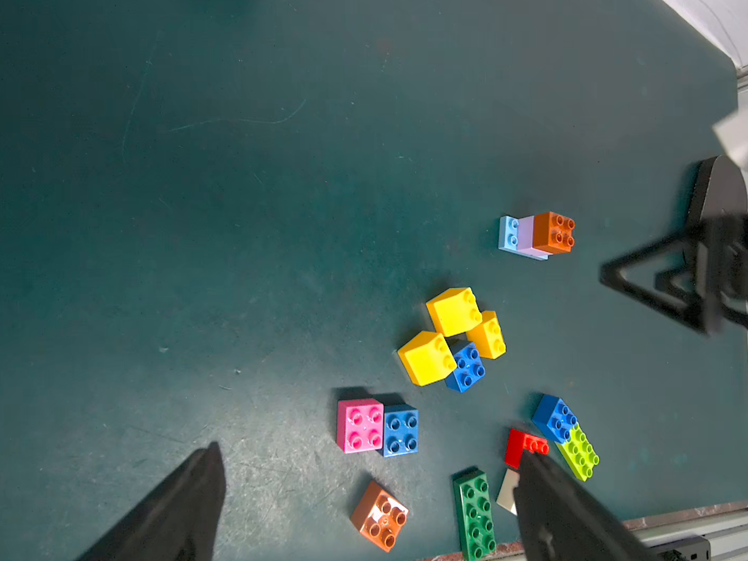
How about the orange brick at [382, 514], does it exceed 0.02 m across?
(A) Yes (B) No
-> (A)
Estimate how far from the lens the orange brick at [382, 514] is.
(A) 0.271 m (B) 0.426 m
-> (A)
